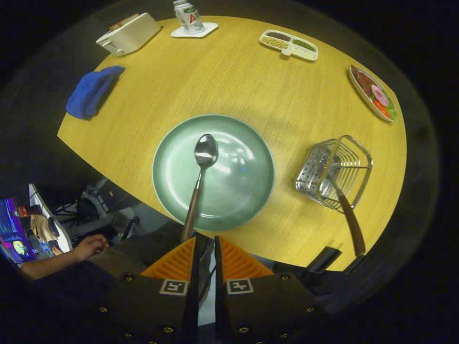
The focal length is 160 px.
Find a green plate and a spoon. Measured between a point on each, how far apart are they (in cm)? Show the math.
Green plate: pixel (238, 178), depth ≈ 26.4 cm
Spoon: pixel (206, 147), depth ≈ 26.2 cm
Difference in the image plane ≈ 8.1 cm
Depth difference = 26.4 − 26.2 = 0.2 cm
Straight-line distance = √(difference in the image plane² + depth difference²) = √(8.1² + 0.2²) = 8.1 cm
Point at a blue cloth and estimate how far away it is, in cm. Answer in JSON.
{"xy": [96, 84], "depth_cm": 23.6}
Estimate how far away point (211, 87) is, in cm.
26.8
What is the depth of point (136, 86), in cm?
29.6
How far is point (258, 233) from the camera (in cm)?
27.1
